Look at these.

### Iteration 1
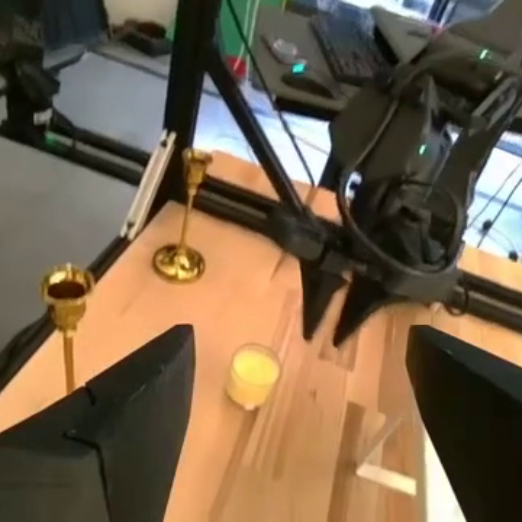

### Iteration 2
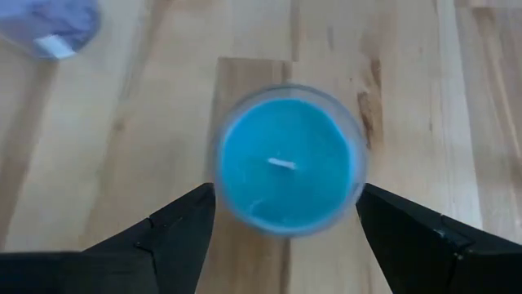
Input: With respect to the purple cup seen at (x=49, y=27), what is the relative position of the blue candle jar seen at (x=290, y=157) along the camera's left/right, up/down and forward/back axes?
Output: right by 11.4 cm, down by 6.2 cm, back by 3.4 cm
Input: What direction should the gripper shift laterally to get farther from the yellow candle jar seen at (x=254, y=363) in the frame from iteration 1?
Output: right
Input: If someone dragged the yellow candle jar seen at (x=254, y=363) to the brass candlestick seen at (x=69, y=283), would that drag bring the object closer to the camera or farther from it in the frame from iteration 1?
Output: closer
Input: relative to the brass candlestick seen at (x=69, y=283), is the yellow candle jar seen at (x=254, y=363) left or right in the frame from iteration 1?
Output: right
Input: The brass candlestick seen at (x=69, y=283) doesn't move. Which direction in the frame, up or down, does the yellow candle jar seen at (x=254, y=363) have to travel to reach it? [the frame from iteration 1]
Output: up
